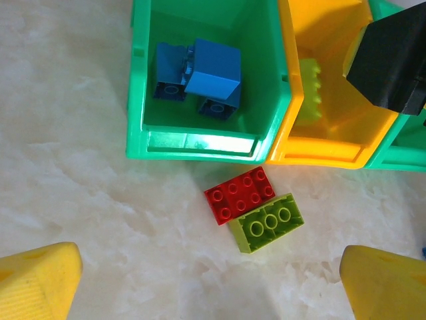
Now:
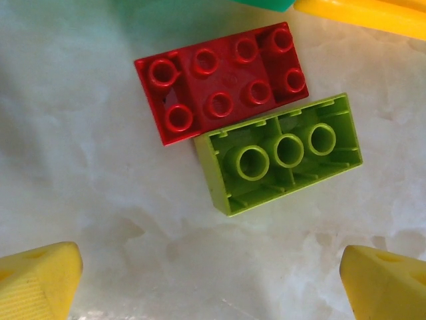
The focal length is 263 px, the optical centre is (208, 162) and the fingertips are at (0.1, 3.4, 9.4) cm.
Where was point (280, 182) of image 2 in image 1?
[269, 236]
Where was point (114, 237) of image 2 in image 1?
[196, 273]
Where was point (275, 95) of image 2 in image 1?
[261, 198]
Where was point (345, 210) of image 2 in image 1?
[303, 248]
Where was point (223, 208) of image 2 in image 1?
[246, 251]
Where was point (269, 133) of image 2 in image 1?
[261, 214]
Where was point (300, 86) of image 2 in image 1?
[271, 193]
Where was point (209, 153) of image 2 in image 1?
[238, 226]
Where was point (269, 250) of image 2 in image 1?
[269, 273]
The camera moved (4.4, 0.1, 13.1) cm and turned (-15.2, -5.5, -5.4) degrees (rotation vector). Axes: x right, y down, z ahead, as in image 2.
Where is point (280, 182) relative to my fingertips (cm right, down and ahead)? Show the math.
Match in image 1: (269, 236)
Lens distortion: small
Corrected for the turn = (269, 236) rotated by (15.2, 5.5, 5.4) degrees = (289, 172)
Disparity in y = 172 − 182 = -10 px
Pixels from centre = 172 − 162 = 10 px
Depth = (focal length × move down − pixels from centre × move ahead) ÷ disparity = (263 × 0.1 − 10 × 13.1) ÷ (-10) = (26.3 − 131) ÷ (-10) = -104.7 ÷ (-10) = 10.5 cm
Right of the camera = (x − centre x) × depth ÷ focal length = (280 − 208) × 10.5 ÷ 263 = 2.9 cm
Down from the camera = (y − centre y) × depth ÷ focal length = (182 − 162) × 10.5 ÷ 263 = 0.8 cm
Offset = (right, down, depth) − fingertips = (2.9, 0.8, 10.5) − (0.1, 3.4, 9.4) = (2.8, -2.6, 1.1) cm
Between the fingers? no
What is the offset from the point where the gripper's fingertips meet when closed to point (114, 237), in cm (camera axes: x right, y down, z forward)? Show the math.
Match in image 1: (196, 273)
Lens distortion: small
Corrected for the turn = (196, 273) rotated by (15.2, 5.5, 5.4) degrees = (215, 197)
Disparity in x = 215 − 114 = 101 px
Pixels from centre = 215 − 208 = 7 px
Depth = (focal length × move right − pixels from centre × move ahead) ÷ disparity = (263 × 4.4 − 7 × 13.1) ÷ 101 = (1157.2 − 91.7) ÷ 101 = 1065.5 ÷ 101 = 10.5 cm
Right of the camera = (x − centre x) × depth ÷ focal length = (114 − 208) × 10.5 ÷ 263 = -3.8 cm
Down from the camera = (y − centre y) × depth ÷ focal length = (237 − 162) × 10.5 ÷ 263 = 3.0 cm
Offset = (right, down, depth) − fingertips = (-3.8, 3.0, 10.5) − (0.1, 3.4, 9.4) = (-3.9, -0.4, 1.1) cm
Between the fingers? maybe
